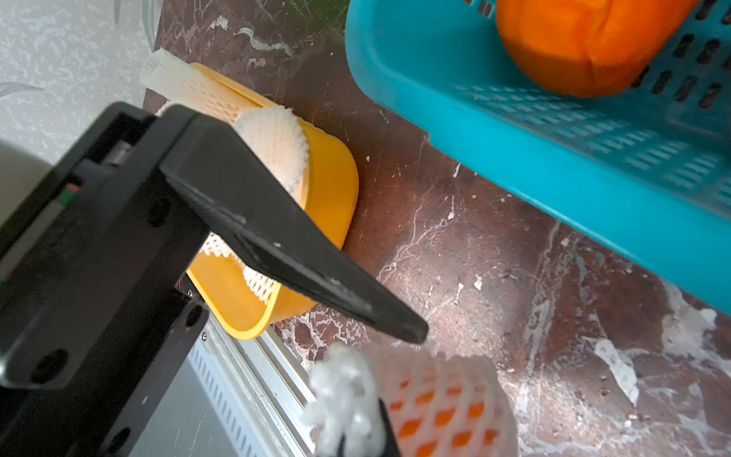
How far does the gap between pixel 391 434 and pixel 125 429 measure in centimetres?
9.1

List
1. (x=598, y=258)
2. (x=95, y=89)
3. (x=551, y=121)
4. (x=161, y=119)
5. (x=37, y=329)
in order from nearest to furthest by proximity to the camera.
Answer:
(x=37, y=329), (x=161, y=119), (x=551, y=121), (x=598, y=258), (x=95, y=89)

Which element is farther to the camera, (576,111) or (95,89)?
(95,89)

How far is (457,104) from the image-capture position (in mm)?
121

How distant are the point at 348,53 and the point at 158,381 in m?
0.134

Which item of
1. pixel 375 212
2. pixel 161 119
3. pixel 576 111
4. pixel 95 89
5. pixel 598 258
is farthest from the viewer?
pixel 95 89

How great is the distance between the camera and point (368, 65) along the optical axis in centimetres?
14.5

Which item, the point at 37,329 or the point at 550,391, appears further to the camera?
the point at 550,391

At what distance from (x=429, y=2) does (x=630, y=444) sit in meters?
0.206

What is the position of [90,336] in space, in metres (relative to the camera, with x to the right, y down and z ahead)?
(-0.067, 0.024, 0.090)

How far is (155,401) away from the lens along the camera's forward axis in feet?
0.421

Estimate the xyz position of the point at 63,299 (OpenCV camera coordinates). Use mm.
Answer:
(-66, 14, 80)

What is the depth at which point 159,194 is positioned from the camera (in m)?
0.096

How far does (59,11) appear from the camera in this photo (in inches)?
21.00

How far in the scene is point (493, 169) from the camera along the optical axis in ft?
0.372

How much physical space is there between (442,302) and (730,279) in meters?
0.167

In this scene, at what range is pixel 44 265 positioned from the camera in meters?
0.082

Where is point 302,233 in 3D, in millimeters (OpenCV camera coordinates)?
(-17, 1, 97)

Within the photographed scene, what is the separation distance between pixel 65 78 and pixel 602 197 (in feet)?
2.502

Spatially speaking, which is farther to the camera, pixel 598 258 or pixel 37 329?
pixel 598 258

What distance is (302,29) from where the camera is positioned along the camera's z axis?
334 mm

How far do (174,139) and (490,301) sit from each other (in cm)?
18.6

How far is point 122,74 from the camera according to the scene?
2.046 feet
